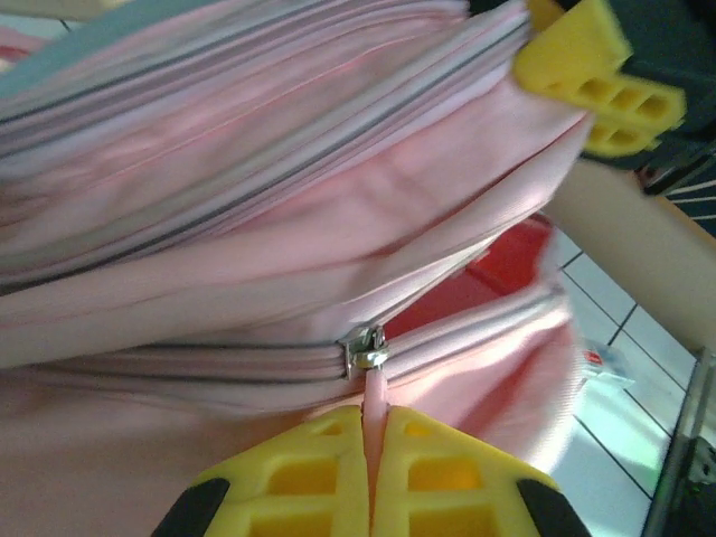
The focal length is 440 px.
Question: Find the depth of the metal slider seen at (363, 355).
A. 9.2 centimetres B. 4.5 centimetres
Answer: A.

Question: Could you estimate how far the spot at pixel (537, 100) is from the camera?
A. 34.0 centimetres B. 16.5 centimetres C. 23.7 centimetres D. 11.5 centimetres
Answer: B.

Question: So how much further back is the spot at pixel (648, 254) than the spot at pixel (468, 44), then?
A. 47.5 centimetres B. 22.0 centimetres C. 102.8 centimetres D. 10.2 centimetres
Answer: A.

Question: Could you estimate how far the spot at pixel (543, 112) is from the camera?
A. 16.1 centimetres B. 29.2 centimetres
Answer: A.

